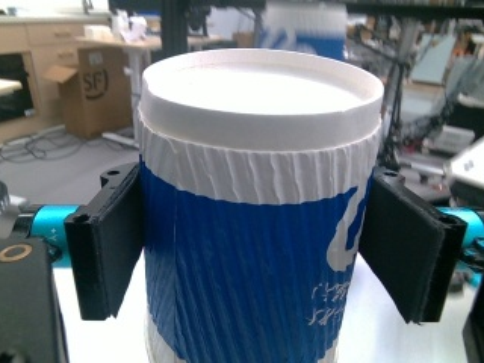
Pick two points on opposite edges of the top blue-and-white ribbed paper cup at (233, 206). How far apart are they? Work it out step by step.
Actual span ~ 5.3 cm
Edges: (145, 206), (363, 206)
Span in the image = 363 - 145 = 218 px
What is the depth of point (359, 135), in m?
0.069
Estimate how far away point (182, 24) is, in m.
1.254
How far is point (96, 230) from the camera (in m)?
0.070
